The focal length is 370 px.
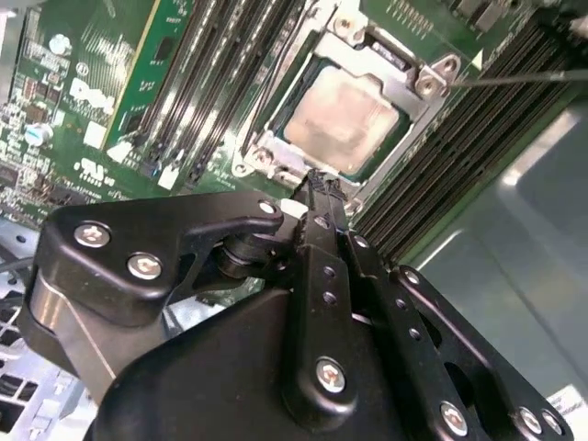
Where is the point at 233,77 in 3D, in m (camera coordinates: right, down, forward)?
(-0.026, -0.063, 0.161)

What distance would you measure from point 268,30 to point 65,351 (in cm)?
13.7

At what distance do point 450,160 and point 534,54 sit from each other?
57mm

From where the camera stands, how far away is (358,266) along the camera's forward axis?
10.8 cm

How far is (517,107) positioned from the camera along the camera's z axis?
173 millimetres

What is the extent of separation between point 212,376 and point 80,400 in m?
0.203

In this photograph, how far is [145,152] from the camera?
0.564 ft

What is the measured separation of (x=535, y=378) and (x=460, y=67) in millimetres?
133

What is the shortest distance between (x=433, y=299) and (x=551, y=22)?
13.1 centimetres

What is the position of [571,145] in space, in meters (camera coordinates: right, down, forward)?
(0.131, -0.034, 0.170)

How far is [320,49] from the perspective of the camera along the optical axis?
0.151 meters

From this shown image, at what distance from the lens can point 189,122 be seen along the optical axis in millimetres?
171

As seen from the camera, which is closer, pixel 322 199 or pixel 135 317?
pixel 135 317

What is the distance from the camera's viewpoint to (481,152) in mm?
185

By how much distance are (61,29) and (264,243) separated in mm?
131

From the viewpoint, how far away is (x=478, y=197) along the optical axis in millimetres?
201

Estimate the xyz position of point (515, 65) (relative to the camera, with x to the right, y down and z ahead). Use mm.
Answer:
(101, -69, 162)

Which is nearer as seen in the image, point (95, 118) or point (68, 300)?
point (68, 300)

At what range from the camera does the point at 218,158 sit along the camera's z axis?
18.4 centimetres

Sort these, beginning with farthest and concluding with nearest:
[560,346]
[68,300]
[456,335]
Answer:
[560,346] > [456,335] > [68,300]

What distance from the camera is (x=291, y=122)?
0.168 meters

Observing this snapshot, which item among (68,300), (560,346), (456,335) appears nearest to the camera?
(68,300)
